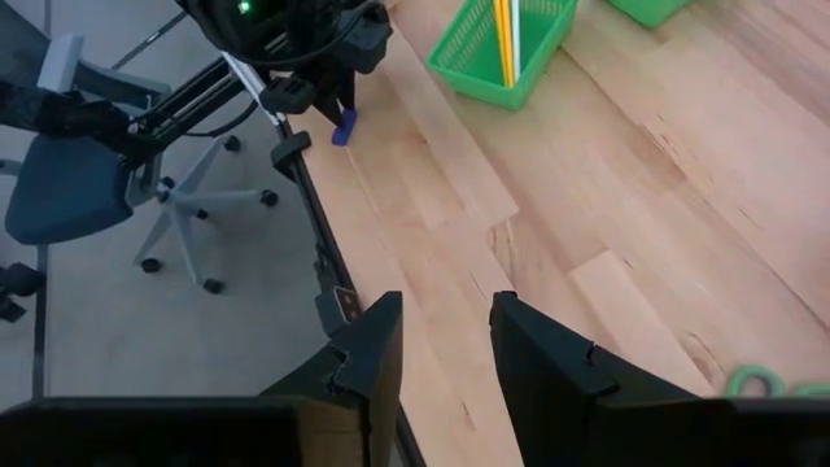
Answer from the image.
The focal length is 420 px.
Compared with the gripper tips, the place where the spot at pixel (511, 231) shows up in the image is higher.
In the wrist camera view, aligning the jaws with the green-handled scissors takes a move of 24.9 cm right and 15.1 cm down.
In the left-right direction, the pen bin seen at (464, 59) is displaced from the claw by 5.1 cm right.
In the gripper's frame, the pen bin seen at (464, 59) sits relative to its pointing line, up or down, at 7.8 cm up.
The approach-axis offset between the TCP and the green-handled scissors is 16.5 cm.
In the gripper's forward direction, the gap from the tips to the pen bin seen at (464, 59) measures 44.0 cm.
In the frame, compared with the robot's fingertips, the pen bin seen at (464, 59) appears higher.
